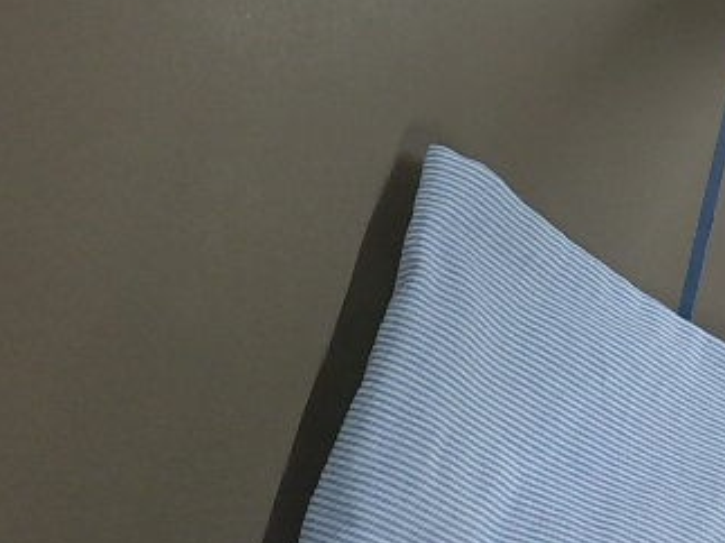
[request] What's the depth to the surface at <396, 288> (centimeters)?
[reply] ~36.8 cm
[request] Camera-to-surface at <658, 342> range (centimeters)?
[reply] ~45.8 cm
[request] Which of the surface at <21, 371> or the surface at <586, 256> is the shorter distance from the camera?
[reply] the surface at <21, 371>
[request] Distance of the surface at <248, 443> from the lens (centimeters)?
[reply] ~32.9 cm
[request] Could you estimate how far the surface at <510, 169> is from the camera (centimeters)?
[reply] ~40.9 cm
